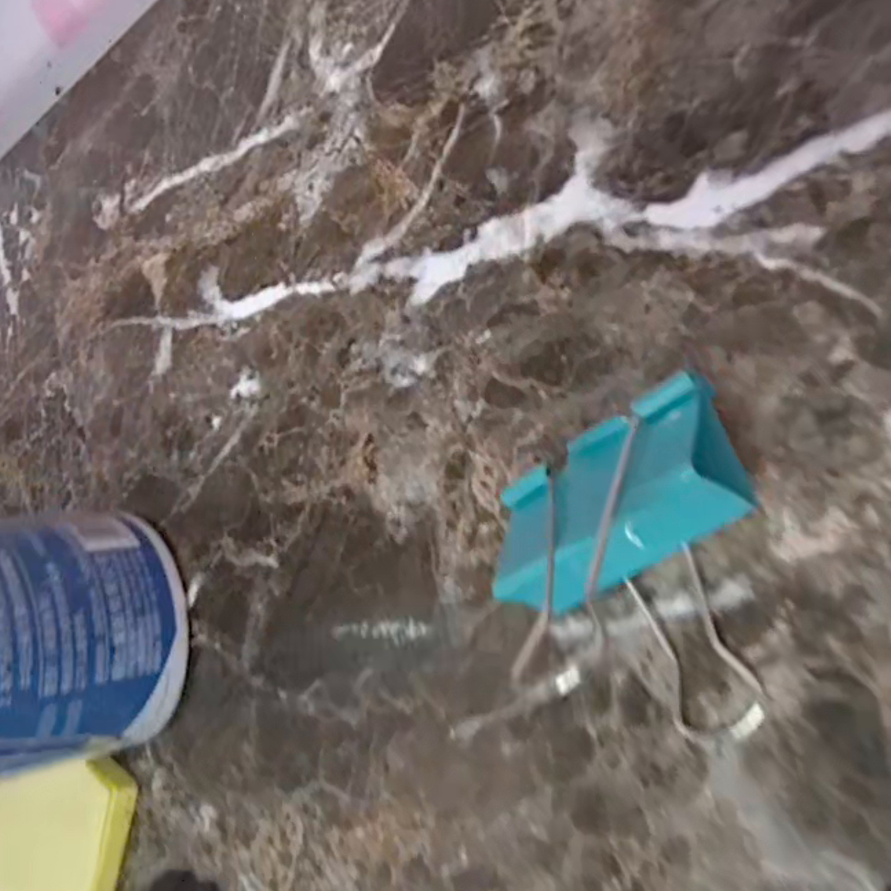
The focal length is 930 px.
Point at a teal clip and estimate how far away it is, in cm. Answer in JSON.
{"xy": [672, 455], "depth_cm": 16.4}
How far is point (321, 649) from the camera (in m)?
0.240
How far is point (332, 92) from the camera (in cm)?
24.4
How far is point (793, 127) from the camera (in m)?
0.170
